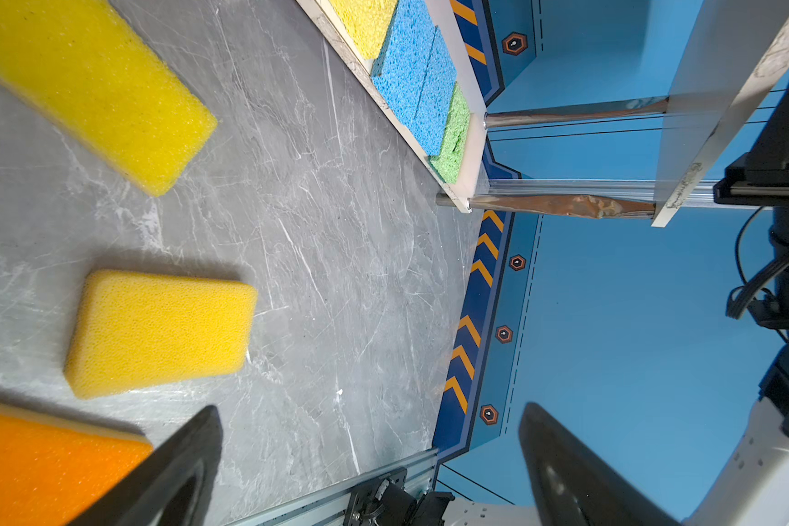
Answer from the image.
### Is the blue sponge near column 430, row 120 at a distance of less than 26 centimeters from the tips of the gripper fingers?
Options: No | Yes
No

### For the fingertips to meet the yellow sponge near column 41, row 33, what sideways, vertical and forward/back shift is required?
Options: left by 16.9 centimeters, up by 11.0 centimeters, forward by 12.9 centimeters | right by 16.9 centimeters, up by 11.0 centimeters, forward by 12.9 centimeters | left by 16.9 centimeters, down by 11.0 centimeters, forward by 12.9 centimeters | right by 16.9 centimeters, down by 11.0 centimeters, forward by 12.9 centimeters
left by 16.9 centimeters, up by 11.0 centimeters, forward by 12.9 centimeters

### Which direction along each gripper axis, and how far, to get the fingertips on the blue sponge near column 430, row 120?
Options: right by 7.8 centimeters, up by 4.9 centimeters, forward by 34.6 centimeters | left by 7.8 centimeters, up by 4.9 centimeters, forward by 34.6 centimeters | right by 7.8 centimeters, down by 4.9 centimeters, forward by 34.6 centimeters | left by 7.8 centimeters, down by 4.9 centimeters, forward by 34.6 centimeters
right by 7.8 centimeters, up by 4.9 centimeters, forward by 34.6 centimeters

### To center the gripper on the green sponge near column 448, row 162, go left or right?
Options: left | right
right

